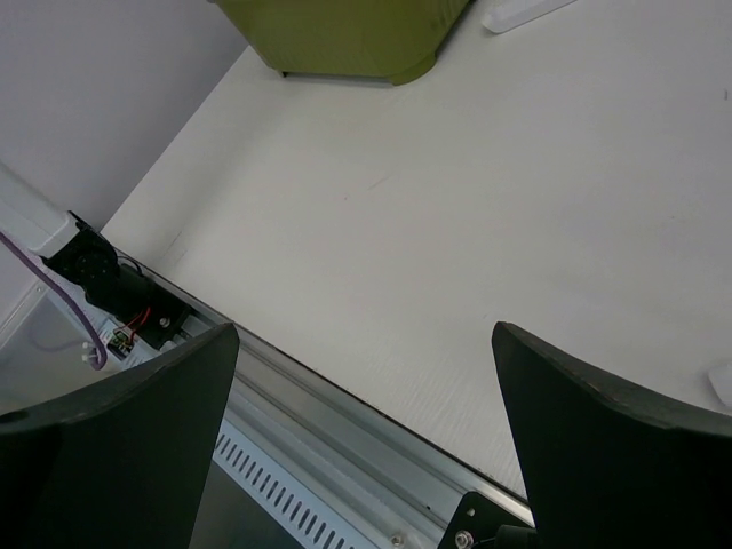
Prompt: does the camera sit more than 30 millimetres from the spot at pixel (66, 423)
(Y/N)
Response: Y.

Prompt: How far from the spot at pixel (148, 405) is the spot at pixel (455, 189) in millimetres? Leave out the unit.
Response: 454

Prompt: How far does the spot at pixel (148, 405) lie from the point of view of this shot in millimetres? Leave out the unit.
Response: 92

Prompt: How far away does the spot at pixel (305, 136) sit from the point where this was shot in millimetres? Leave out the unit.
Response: 666

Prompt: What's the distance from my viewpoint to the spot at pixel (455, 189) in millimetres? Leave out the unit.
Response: 502

